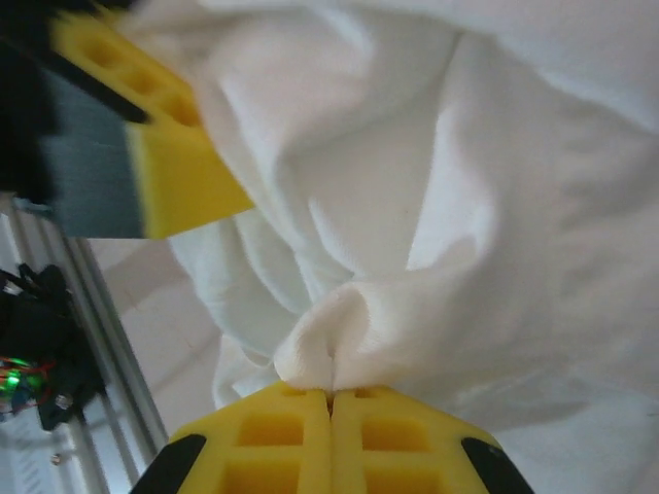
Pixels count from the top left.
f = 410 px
<question>How far away does point (102,117) sit from the point where this was shot?</question>
<answer>9.0 cm.</answer>
<question>Point (178,175) or point (149,260), which one's closer?</question>
<answer>Point (178,175).</answer>
<question>Tell me how far into the scene point (263,68) sits, measured from the camera.</question>
<answer>10.1 cm.</answer>
<question>Give the 3D distance separating point (74,130) and point (149,260).</question>
<answer>36.8 cm.</answer>
<question>How far back from the lens is point (437,318)?</question>
<answer>8.3 cm.</answer>
<question>Next, the distance between point (437,318) and point (263,68).</question>
<answer>7.3 cm.</answer>
<question>If you measured straight from point (178,175) to point (102,117) with a ruler, what would you get?</question>
<answer>2.0 cm.</answer>
<question>How far off is point (74,130) from whoever took this picture?</question>
<answer>9.5 cm.</answer>
